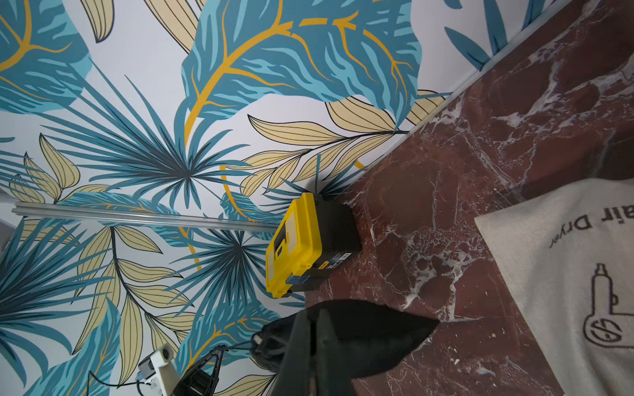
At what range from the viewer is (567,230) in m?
0.214

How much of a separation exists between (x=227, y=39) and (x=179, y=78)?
0.119 metres

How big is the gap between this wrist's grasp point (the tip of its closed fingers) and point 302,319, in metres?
0.012

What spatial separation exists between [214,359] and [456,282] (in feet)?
1.921

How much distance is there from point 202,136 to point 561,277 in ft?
1.991

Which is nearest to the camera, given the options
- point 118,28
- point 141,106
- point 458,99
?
point 118,28

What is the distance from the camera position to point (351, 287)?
62.5 centimetres

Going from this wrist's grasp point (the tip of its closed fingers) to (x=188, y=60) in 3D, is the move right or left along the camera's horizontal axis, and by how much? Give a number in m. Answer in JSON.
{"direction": "left", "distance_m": 0.202}

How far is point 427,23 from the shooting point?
33.1 cm

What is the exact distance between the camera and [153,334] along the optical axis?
713 millimetres

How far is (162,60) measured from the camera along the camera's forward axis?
36.2 cm

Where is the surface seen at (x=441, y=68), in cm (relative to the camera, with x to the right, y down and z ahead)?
(22.9, -20.7, 39.1)

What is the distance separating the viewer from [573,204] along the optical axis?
21.9 centimetres

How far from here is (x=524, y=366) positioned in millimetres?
279

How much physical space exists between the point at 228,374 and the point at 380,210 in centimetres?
72.9

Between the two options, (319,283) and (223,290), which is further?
(223,290)

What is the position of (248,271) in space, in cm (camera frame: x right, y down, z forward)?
(-25.7, 29.4, 91.1)

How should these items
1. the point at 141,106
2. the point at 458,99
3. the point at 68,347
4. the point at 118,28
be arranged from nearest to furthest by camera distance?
the point at 118,28
the point at 458,99
the point at 141,106
the point at 68,347

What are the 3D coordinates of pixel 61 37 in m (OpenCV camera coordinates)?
(-0.368, -0.216, 0.327)

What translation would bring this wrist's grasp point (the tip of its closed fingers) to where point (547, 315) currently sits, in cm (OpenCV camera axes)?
(24.0, 6.4, 13.1)

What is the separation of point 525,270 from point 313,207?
16.24 inches

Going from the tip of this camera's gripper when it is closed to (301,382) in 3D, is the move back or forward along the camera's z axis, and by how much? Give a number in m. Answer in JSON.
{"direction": "back", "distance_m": 0.034}

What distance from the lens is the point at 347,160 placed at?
0.614 m

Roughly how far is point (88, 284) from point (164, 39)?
0.765 metres

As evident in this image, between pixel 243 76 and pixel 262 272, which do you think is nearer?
pixel 243 76

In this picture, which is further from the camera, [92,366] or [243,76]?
[92,366]

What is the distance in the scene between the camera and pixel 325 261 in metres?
0.604
